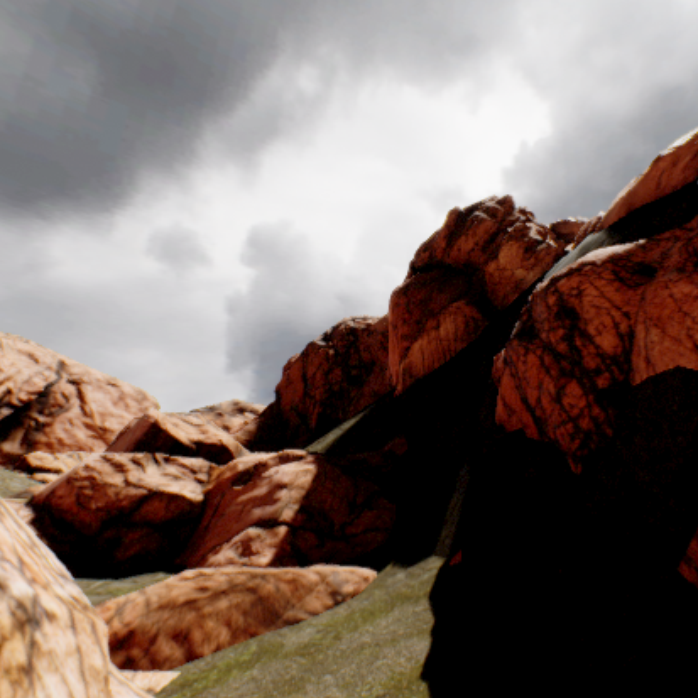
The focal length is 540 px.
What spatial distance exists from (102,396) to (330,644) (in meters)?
68.3

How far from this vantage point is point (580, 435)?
11.7 metres

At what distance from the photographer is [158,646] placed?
12.2 meters

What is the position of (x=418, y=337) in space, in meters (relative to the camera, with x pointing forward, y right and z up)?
(29.45, 3.88, 0.77)

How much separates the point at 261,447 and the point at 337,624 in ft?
122

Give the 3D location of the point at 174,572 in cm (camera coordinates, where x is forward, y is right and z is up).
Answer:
(2051, -594, -761)

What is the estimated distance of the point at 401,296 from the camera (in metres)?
31.0

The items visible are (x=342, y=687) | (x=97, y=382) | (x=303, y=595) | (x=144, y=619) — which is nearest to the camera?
(x=342, y=687)

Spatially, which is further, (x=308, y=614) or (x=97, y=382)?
(x=97, y=382)

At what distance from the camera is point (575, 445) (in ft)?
38.6

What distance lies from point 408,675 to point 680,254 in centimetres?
988

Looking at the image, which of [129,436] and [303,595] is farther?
[129,436]

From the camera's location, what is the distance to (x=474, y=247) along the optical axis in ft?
94.1

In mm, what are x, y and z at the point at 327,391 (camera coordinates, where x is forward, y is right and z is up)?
(47302, -1686, -3348)

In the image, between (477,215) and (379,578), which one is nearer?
(379,578)

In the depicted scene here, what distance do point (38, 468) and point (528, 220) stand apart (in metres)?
48.2

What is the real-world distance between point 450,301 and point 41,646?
26.3m

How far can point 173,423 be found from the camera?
2832cm

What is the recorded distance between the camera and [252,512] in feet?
64.6

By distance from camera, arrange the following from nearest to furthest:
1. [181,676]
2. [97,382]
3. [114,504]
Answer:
[181,676]
[114,504]
[97,382]

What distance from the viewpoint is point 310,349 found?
53.2m

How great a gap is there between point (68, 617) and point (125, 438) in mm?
22817

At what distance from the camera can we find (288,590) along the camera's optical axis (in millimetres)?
13596
